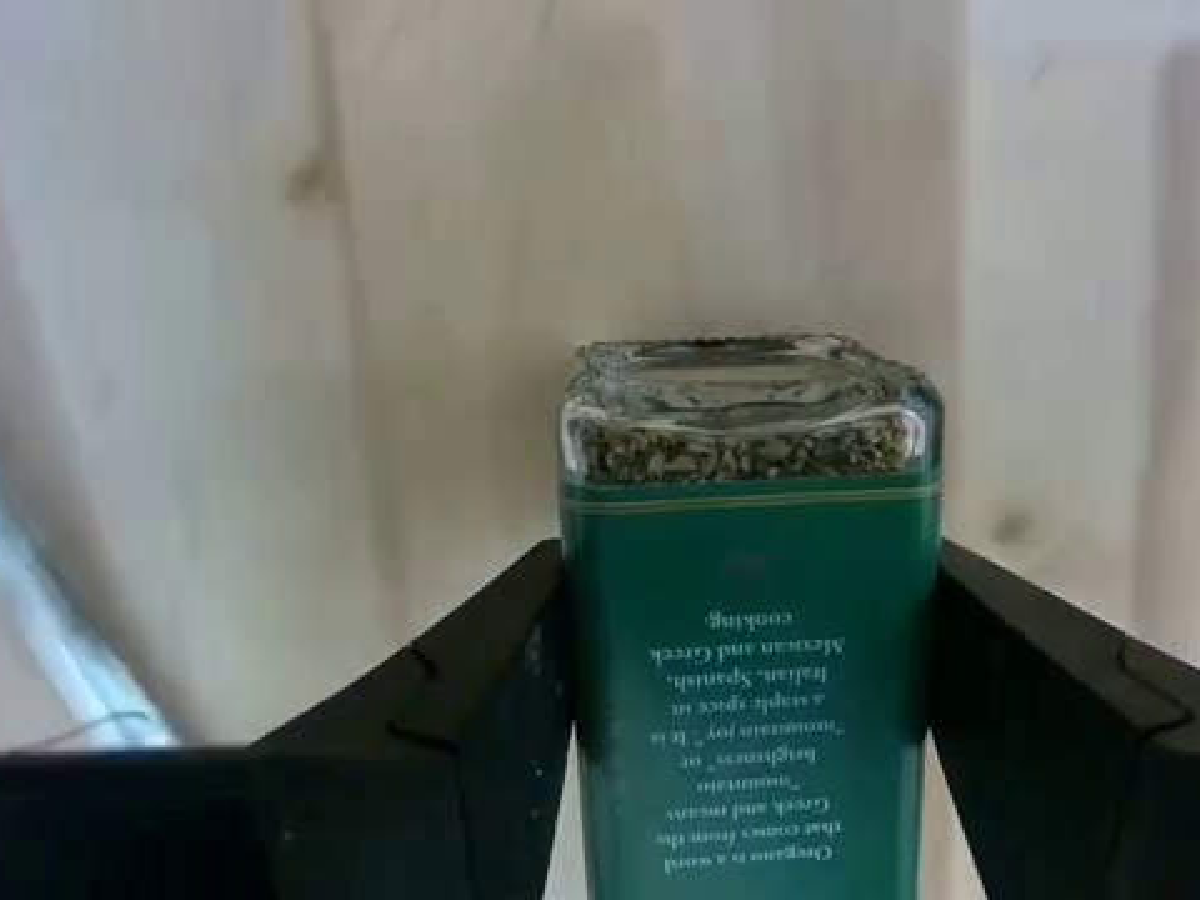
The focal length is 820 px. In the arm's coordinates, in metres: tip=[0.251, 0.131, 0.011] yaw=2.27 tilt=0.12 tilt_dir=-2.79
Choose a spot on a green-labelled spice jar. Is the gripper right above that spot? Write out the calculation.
Green-labelled spice jar: at (748, 601)
Going straight down, the gripper lands at: (759, 581)
Offset right in the image ≈ -0.004 m
Offset up in the image ≈ 0.007 m, ignoring height (the point only appears below the landing spot because of the viewpoint)
Image right, in the arm's axes = (cos(yaw), sin(yaw)) = (cos(2.27), sin(2.27)) = (-0.644, 0.765)
Image up, in the arm's axes = (-sin(yaw), cos(yaw)) = (-0.765, -0.644)
Move = offset right · image right + offset up · image up = -0.004 · (-0.644, 0.765) + 0.007 · (-0.765, -0.644) = (-0.003, -0.008) m
New position = tip + move = (0.251, 0.131) + (-0.003, -0.008) = (0.248, 0.123) m
Length of the move = √((-0.003)² + (-0.008)²) = 0.009 m
Lined up (within 0.02 m)? 0.009 < 0.02, so yes
